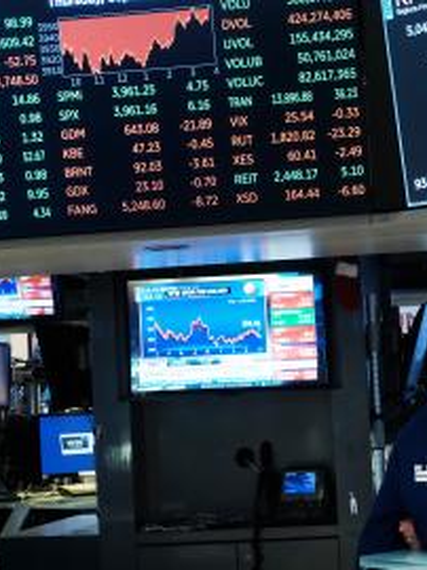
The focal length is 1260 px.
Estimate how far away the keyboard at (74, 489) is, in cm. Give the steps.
Edges: (57, 489), (96, 489)
Actual span ≈ 23.5 cm
Span in pixels = 96 - 57 = 39 px
Distance from the camera = focal length * actual span / span in pixels = 1260 * 23.5 / 39 = 759.2 cm
